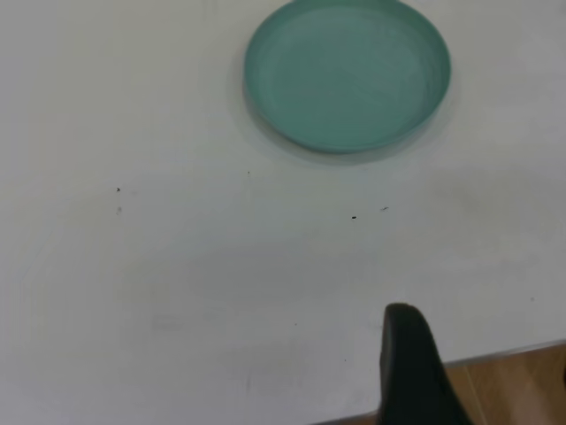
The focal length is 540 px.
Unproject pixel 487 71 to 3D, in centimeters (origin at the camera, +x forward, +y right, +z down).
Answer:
(53.7, 19.5, -14.5)

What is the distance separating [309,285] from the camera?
1.451ft

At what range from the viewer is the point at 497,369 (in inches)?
16.23

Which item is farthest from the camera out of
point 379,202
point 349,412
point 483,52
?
point 483,52

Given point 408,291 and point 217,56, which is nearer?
point 408,291

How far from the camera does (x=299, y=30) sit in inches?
21.79

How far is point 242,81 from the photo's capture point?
53.6 centimetres

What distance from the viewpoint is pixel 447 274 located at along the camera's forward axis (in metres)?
0.444

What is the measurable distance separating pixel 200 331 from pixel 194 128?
195 mm

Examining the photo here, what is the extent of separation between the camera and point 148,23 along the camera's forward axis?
1.874 ft

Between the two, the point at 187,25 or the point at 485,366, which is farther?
the point at 187,25

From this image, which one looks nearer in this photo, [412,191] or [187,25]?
[412,191]

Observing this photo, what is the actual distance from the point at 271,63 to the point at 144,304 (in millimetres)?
263

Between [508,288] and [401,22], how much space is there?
285mm

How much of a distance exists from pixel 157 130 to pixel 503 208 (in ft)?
1.050

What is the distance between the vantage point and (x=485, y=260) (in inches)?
17.67

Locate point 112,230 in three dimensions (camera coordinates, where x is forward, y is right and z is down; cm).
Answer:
(46.7, -15.1, 1.0)

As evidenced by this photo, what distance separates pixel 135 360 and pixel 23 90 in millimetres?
298

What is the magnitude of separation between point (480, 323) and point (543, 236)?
9.7 cm

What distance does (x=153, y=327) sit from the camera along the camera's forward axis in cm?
43.0

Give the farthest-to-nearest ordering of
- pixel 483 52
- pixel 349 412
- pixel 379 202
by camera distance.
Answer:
pixel 483 52 > pixel 379 202 > pixel 349 412

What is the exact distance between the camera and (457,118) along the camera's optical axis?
0.513 meters

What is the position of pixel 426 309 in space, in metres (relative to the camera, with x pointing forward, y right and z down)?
(0.431, 0.109, 0.072)
